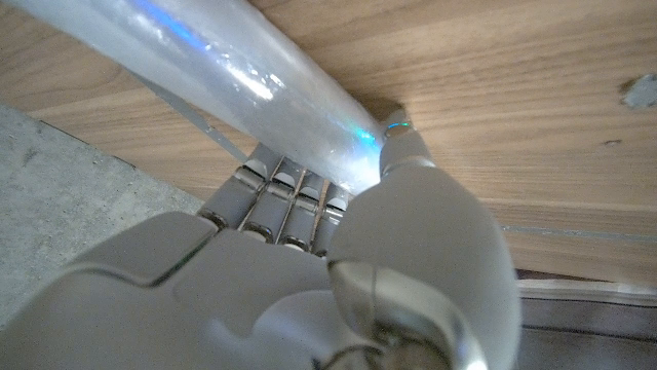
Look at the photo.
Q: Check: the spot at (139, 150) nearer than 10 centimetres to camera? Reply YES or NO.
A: NO.
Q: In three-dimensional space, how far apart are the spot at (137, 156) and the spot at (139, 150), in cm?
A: Best guess: 2.0 centimetres.
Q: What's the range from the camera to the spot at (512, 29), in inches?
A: 3.0 inches.
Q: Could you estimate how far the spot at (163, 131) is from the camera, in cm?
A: It's roughly 17.5 centimetres from the lens.
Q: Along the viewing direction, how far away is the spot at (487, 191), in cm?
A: About 15.9 centimetres.
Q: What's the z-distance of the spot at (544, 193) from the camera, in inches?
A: It's roughly 5.8 inches from the lens.
